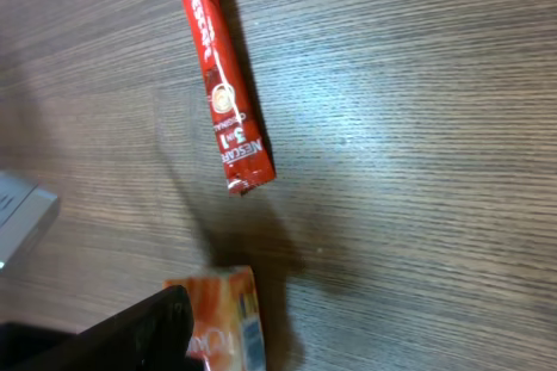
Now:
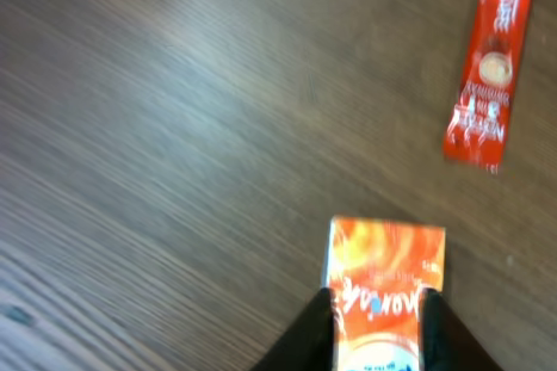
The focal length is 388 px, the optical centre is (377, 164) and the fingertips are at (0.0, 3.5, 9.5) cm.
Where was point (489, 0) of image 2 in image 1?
[195, 38]
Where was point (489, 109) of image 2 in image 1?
[236, 136]
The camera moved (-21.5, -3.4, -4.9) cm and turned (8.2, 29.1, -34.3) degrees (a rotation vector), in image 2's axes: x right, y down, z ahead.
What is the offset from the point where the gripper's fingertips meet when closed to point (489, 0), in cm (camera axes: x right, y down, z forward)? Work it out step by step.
Same point in image 1: (195, 38)
Lens distortion: small
Corrected for the turn = (195, 38) rotated by (-8.2, -29.1, 34.3) degrees = (38, -116)
Parallax in x = 38 - 489 = -451 px
Pixels from centre = 38 - 377 = -339 px
Depth = (focal length * move right - pixels from centre * move ahead) / parallax = (388 * (-21.5) - (-339) * (-4.9)) / (-451) = (-8342 - 1661.1) / (-451) = -10003.1 / (-451) = 22.2 cm
Right of the camera = (x - centre x) * depth / focal length = (489 - 377) * 22.2 / 388 = 6.4 cm
Down from the camera = (y - centre y) * depth / focal length = (0 - 164) * 22.2 / 388 = -9.4 cm
From the fingertips = (right, down, depth) - fingertips = (6.4, -9.4, 22.2) - (0.0, 3.5, 9.5) = (6.4, -12.9, 12.7) cm
Would closing now pinch that exact spot? no
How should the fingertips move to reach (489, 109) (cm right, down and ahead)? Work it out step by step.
Same point in image 1: (236, 136)
Lens distortion: small
Corrected for the turn = (236, 136) rotated by (-8.2, -29.1, 34.3) degrees = (-1, 15)
Parallax in x = -1 - 489 = -490 px
Pixels from centre = -1 - 377 = -378 px
Depth = (focal length * move right - pixels from centre * move ahead) / parallax = (388 * (-21.5) - (-378) * (-4.9)) / (-490) = (-8342 - 1852.2) / (-490) = -10194.2 / (-490) = 20.8 cm
Right of the camera = (x - centre x) * depth / focal length = (489 - 377) * 20.8 / 388 = 6.0 cm
Down from the camera = (y - centre y) * depth / focal length = (109 - 164) * 20.8 / 388 = -2.9 cm
From the fingertips = (right, down, depth) - fingertips = (6.0, -2.9, 20.8) - (0.0, 3.5, 9.5) = (6.0, -6.4, 11.3) cm
Would closing now pinch that exact spot? no
